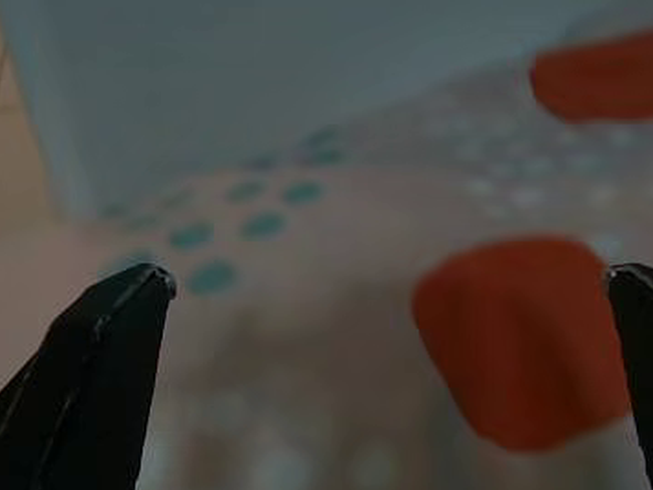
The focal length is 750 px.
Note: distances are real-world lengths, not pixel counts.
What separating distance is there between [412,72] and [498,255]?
11.1 centimetres

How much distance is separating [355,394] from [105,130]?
144 millimetres

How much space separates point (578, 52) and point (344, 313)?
0.460 feet

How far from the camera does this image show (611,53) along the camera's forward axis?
0.842 feet

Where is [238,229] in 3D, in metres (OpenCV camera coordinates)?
(-0.028, -0.005, 0.236)

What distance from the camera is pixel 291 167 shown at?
0.261 metres

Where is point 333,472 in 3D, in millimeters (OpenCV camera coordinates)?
(2, 52, 173)

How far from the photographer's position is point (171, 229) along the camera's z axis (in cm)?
24.7

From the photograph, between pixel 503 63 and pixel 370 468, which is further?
pixel 503 63

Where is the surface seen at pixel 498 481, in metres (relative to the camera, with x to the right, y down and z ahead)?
(0.036, 0.049, 0.159)

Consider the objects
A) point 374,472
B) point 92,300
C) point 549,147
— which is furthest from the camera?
point 549,147

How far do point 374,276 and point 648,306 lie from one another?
110 millimetres

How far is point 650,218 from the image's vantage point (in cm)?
19.5

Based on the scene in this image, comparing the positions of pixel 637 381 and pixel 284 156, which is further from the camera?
pixel 284 156

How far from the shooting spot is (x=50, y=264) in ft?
0.796

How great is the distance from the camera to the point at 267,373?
0.192m

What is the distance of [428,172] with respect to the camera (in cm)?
23.7

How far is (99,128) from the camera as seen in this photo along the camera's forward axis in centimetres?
26.8

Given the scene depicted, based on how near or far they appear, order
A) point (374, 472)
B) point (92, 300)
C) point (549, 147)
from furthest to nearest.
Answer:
point (549, 147), point (374, 472), point (92, 300)

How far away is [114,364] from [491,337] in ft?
0.365

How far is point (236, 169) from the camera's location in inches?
10.64

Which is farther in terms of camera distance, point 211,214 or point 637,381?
point 211,214

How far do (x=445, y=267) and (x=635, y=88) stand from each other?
0.321 feet
